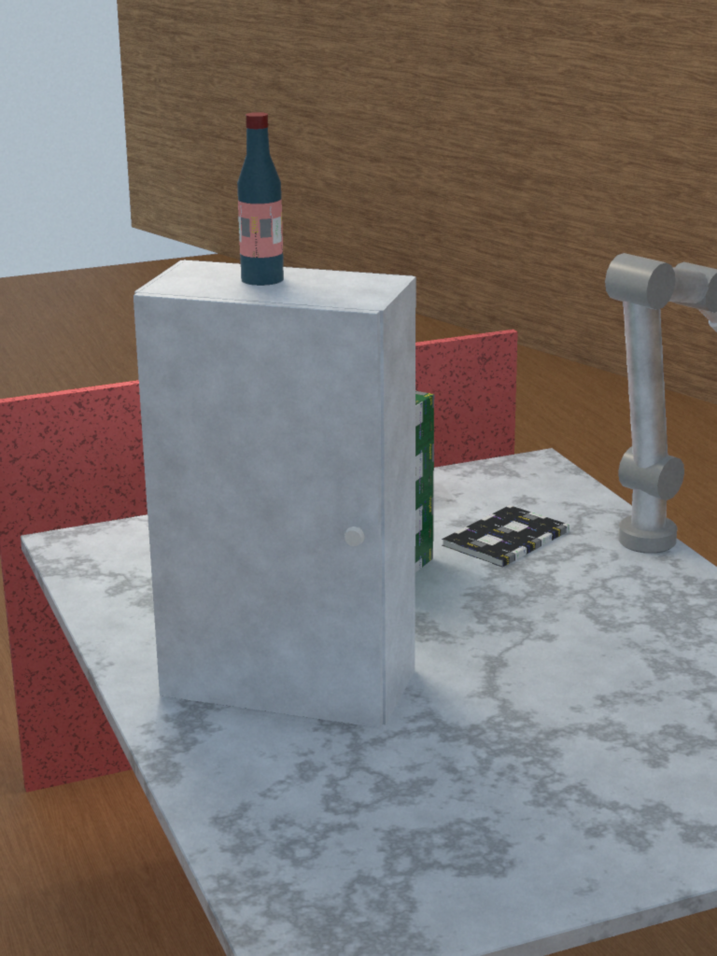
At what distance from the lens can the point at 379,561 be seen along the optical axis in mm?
2335

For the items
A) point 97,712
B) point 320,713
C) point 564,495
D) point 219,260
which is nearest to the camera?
point 320,713

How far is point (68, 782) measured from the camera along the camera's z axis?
3.530m

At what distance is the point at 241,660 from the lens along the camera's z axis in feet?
8.075

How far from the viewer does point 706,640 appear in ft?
8.777

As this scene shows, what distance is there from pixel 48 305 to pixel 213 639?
4.525 meters

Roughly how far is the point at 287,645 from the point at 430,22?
13.706ft

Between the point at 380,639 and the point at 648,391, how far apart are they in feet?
2.506

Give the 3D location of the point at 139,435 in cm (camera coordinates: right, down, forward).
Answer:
(-43.4, -8.4, 330.6)

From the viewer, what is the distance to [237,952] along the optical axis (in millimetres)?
1976

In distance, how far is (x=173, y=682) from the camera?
8.242ft

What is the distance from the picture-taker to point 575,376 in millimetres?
5890

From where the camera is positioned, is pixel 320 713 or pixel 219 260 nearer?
pixel 320 713

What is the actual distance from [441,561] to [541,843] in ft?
2.811

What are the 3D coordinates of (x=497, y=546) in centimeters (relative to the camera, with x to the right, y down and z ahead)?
(24.7, 12.2, 298.0)

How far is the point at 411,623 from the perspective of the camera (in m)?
2.540

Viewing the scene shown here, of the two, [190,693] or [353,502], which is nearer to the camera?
[353,502]
